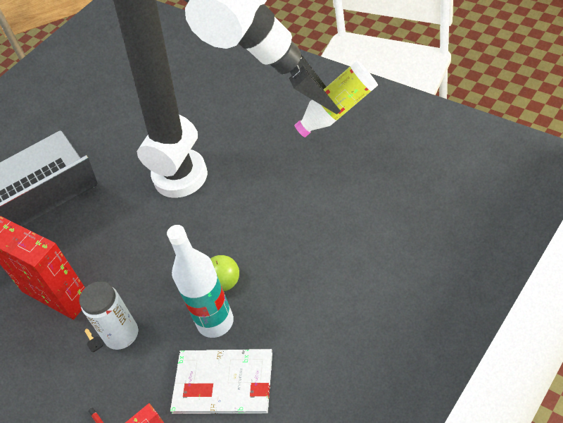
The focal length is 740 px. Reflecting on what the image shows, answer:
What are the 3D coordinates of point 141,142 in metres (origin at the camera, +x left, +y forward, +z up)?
(0.350, 1.845, 0.173)

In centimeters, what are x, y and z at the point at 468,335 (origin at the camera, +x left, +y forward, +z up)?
(-35.0, 138.6, -23.1)

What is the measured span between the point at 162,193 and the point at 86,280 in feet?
0.869

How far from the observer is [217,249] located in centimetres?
160.0

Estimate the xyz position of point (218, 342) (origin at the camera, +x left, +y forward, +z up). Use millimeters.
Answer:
(124, 1458, -258)

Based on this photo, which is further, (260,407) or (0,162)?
(0,162)

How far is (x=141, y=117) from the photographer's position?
74.85 inches

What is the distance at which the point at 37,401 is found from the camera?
143.9 centimetres

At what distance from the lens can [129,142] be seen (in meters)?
1.850

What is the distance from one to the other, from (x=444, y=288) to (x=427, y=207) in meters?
0.205

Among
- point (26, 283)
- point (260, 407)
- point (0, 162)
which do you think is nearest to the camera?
point (260, 407)

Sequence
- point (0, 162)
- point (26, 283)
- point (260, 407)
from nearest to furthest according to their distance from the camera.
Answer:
point (260, 407), point (26, 283), point (0, 162)

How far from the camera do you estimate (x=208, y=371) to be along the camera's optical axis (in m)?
1.410

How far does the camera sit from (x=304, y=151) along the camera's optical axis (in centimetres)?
173.9

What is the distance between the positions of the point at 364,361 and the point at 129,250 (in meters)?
0.586

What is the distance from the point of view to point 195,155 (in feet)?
5.701

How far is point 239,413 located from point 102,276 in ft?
1.504

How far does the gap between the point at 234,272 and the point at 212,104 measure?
565mm

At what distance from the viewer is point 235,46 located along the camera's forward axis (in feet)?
6.627

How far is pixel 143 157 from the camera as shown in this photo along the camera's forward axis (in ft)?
5.388

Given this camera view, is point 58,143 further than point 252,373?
Yes

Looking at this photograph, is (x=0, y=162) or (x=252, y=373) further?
(x=0, y=162)

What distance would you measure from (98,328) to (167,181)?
418 mm
